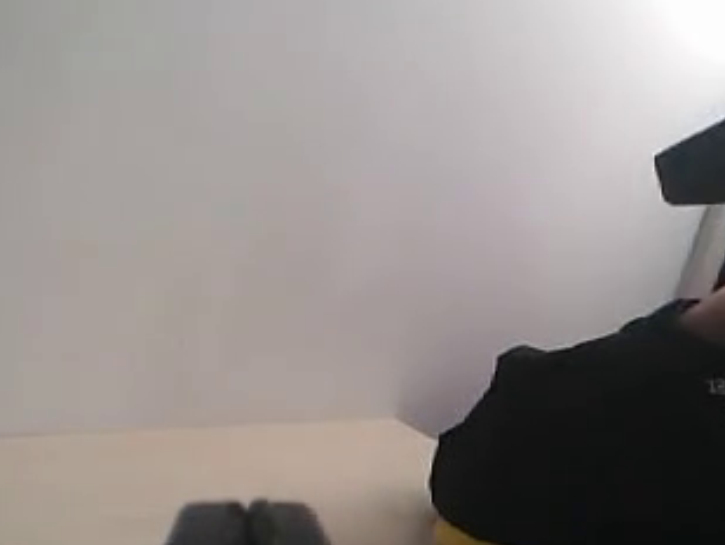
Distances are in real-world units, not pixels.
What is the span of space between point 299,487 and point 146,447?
125mm

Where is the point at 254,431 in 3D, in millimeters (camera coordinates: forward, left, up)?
(1013, 95, -140)

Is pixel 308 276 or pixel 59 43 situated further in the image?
pixel 308 276

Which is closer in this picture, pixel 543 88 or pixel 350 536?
pixel 350 536

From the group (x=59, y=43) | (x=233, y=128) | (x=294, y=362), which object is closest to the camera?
(x=59, y=43)

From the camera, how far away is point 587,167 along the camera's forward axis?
1200 millimetres

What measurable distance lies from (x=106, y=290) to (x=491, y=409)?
29.7 cm

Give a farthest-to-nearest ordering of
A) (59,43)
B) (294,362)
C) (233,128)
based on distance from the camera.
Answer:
(294,362) → (233,128) → (59,43)

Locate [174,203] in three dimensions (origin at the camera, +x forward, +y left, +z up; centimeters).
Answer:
(87.4, 14.3, 5.3)

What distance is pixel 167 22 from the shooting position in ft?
2.674

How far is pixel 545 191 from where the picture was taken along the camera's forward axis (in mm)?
1169

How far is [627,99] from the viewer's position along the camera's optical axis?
120.3 centimetres

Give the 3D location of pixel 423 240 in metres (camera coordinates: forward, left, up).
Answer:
(1.080, -0.056, 0.029)

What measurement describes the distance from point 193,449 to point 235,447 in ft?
0.150

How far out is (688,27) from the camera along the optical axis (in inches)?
47.96

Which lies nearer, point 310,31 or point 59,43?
point 59,43

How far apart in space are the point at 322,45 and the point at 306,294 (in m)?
0.218

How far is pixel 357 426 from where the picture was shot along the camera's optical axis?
1.109 m

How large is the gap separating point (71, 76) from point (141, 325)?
212 mm

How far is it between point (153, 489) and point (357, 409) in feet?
1.061

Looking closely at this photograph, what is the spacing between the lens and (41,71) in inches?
29.95

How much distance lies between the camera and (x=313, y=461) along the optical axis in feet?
3.203

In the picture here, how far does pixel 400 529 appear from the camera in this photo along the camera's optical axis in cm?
87.9
